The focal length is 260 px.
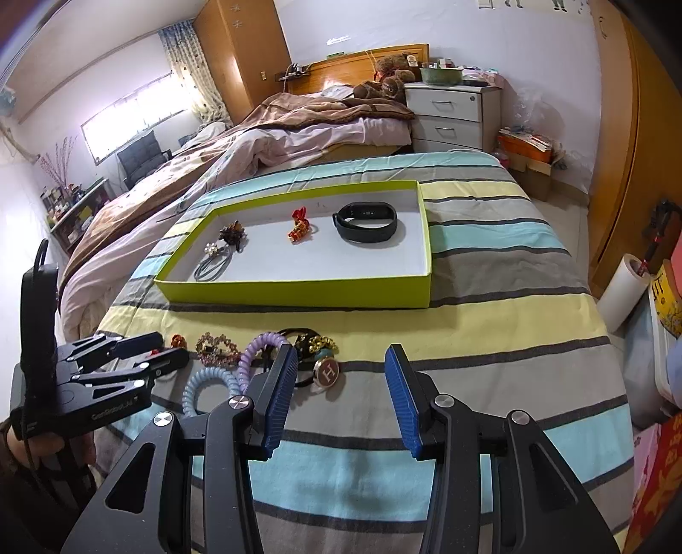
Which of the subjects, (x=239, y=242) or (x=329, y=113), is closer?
(x=239, y=242)

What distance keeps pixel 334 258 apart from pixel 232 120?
2876 mm

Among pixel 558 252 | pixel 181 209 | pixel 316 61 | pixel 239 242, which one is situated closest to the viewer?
pixel 558 252

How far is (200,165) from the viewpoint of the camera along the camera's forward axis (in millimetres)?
878

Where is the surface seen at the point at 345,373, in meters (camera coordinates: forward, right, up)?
(0.165, 0.004, -0.057)

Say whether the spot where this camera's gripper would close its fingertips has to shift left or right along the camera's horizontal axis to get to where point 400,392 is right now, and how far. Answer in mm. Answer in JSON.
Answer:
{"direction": "right", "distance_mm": 21}

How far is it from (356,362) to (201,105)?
121.69 inches

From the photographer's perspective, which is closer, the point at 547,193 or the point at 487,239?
the point at 487,239

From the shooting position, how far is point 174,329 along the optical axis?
227 millimetres

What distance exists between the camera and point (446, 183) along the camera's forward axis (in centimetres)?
30.4

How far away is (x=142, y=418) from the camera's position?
0.516ft

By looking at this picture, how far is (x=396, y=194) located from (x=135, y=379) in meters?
0.301

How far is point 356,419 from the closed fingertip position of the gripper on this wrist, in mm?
45

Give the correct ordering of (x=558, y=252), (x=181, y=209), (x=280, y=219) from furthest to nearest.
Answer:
(x=181, y=209) → (x=280, y=219) → (x=558, y=252)

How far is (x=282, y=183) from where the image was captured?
1.342ft

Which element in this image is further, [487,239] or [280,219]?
[280,219]

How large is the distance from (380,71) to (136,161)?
2306mm

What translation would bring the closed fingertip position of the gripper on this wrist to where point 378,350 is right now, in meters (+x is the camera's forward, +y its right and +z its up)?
(0.043, 0.025, -0.007)

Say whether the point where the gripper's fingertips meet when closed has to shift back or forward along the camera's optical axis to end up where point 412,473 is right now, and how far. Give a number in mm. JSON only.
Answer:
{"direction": "back", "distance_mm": 18}

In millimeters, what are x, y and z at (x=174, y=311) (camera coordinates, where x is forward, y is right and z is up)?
(245, -178, -28)

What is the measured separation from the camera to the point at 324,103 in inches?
46.10

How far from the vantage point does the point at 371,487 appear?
10.9 centimetres

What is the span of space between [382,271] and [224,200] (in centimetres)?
35.2

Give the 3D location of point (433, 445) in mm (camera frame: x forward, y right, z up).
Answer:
(63, 28, -47)

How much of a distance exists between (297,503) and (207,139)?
9.012ft

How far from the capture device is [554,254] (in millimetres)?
184

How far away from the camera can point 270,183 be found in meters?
0.421
